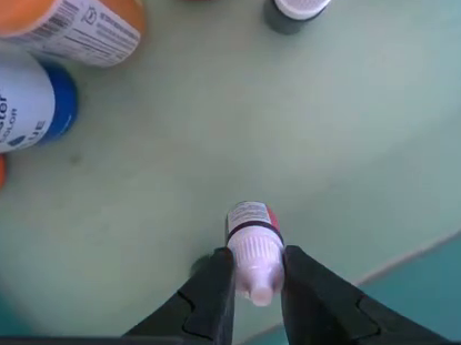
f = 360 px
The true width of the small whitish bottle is 1.5 cm.
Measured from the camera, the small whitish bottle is 9.9 cm away.
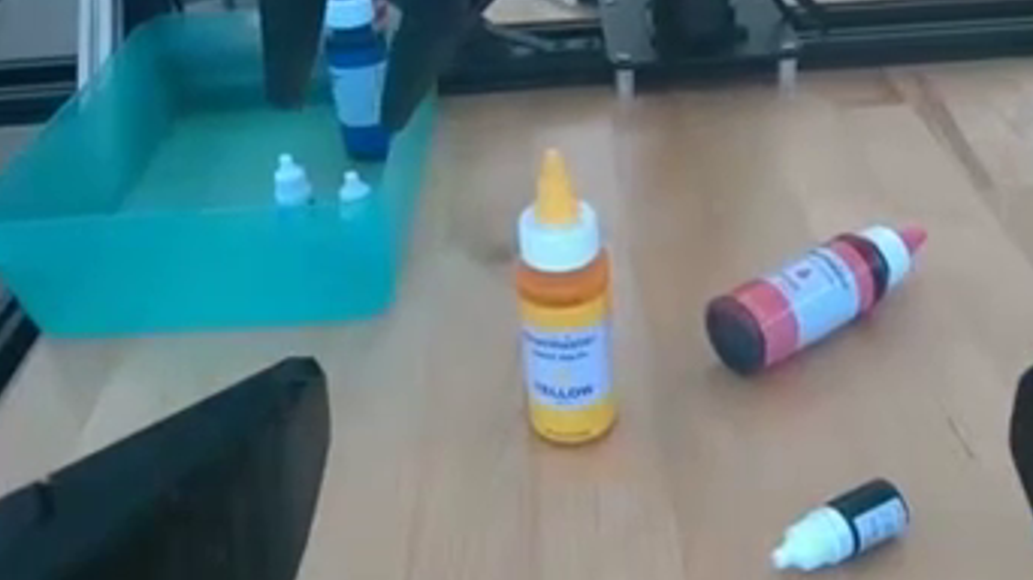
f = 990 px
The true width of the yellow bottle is 3.3 cm.
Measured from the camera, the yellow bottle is 34.8 cm away.
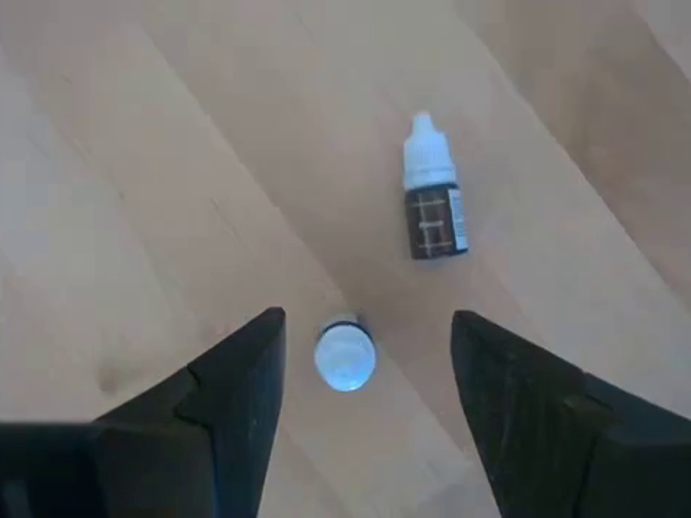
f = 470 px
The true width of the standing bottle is 1.8 cm.
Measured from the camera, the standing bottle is 13.2 cm away.
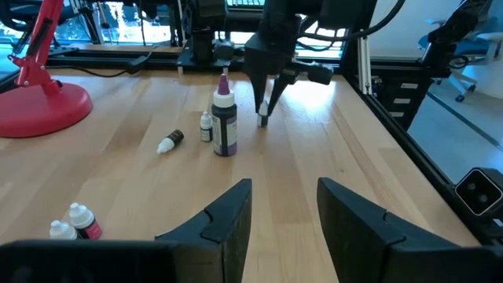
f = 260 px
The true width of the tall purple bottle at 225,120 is 3.3 cm.
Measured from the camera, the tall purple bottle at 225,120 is 33.8 cm away.
